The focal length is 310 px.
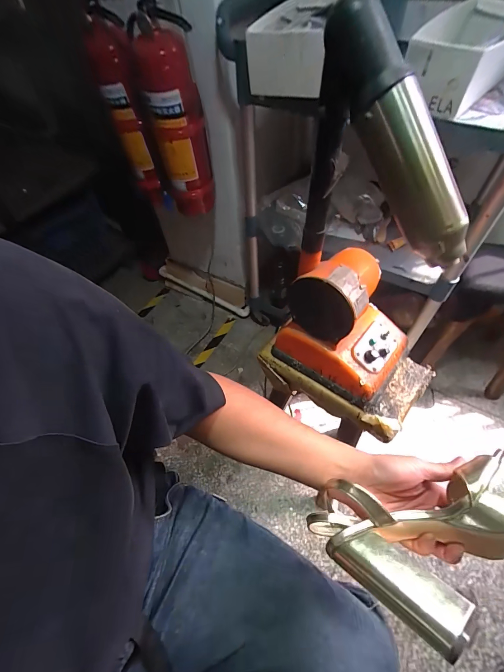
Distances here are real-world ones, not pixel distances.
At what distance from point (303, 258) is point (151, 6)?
25.15 inches

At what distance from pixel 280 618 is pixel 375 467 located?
0.758 feet

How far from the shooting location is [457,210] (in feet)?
1.093

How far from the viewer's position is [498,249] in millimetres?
949

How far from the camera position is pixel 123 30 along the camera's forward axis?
0.734m

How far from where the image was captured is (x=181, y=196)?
3.296ft

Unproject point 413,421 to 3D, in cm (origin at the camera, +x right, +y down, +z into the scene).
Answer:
(58.8, 32.1, 111.5)

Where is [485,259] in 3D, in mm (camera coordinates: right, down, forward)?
(663, -209, 913)

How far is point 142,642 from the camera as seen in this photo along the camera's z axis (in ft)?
1.125

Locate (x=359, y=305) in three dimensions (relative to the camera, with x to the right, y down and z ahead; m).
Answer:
(0.174, -0.046, 0.513)

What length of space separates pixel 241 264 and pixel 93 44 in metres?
0.720

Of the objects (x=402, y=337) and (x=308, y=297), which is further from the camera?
(x=308, y=297)

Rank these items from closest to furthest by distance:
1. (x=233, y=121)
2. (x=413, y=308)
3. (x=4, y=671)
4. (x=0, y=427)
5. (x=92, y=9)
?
1. (x=0, y=427)
2. (x=4, y=671)
3. (x=92, y=9)
4. (x=233, y=121)
5. (x=413, y=308)

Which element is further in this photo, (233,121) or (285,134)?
(285,134)

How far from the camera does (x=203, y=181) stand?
37.21 inches

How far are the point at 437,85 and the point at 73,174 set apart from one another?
135.4 centimetres

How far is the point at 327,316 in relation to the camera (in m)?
1.194

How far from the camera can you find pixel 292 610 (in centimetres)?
37.3

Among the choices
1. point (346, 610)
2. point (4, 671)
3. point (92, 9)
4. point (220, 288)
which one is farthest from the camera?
point (220, 288)

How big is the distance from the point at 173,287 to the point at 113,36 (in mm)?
902

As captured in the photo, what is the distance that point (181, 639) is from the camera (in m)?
0.367

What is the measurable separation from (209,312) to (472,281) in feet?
3.265

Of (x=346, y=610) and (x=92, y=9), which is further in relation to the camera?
(x=92, y=9)
